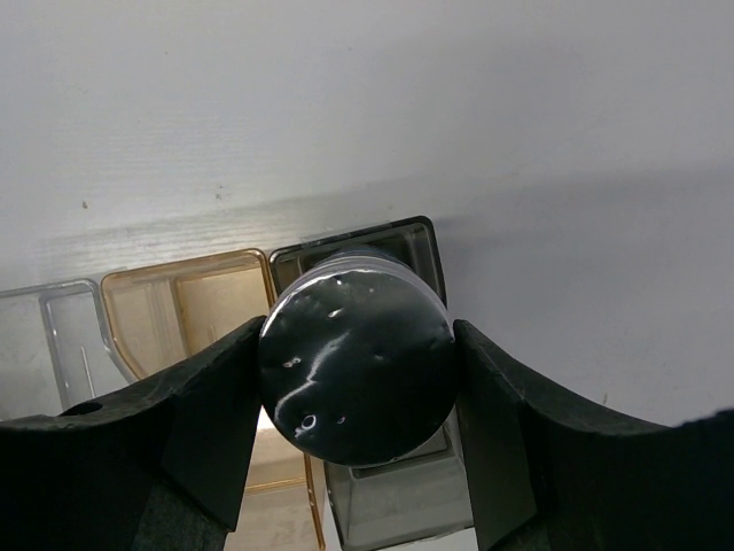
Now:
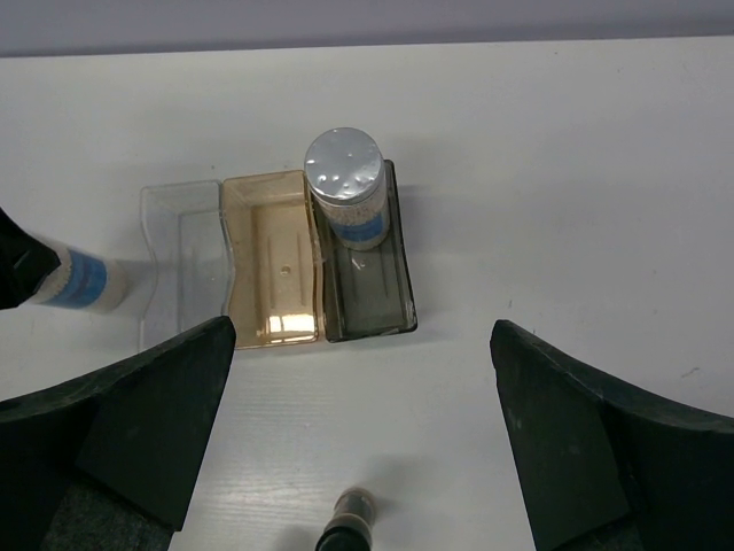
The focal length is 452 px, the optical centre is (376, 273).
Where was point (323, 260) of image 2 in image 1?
hidden
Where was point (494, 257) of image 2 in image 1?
[582, 333]
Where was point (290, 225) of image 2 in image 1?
[243, 305]
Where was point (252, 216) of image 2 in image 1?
[174, 290]
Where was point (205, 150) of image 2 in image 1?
[61, 175]
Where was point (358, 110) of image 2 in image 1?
[339, 79]
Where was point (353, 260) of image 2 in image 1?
hidden
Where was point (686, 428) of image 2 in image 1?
on the gripper
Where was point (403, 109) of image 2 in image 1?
[421, 73]
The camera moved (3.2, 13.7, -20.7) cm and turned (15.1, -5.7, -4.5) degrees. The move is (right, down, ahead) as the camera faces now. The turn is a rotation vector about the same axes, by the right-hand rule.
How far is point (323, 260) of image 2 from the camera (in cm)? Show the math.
Same point in image 1: hidden, so can't triangulate
Depth ≈ 42.8 cm
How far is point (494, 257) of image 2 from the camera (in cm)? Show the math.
Same point in image 1: (582, 333)
Lens distortion: small
With the camera's turn undone = (582, 333) rotated by (-15.1, 5.7, 4.5) degrees = (648, 490)
Shift in y = 490 - 257 = 233 px
Pixels from centre = 490 - 273 = 217 px
Depth = (focal length × move down - pixels from centre × move ahead) / shift = (452 × 13.7 - 217 × (-20.7)) / 233 = (6192.4 - (-4491.9)) / 233 = 10684.3 / 233 = 45.9 cm
